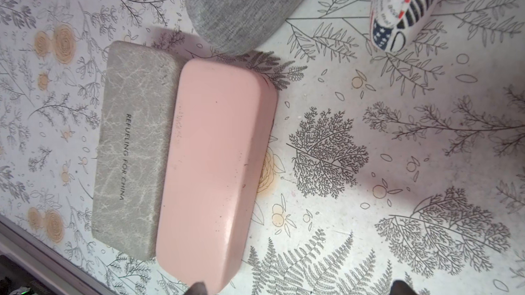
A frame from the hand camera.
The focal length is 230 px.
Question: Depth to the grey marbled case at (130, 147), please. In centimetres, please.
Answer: 19.7 cm.

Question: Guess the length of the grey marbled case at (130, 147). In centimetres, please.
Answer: 16.8 cm.

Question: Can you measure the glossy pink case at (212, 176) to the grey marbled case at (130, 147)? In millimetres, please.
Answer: 86 mm.

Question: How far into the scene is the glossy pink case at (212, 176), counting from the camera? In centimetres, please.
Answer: 17.1 cm.

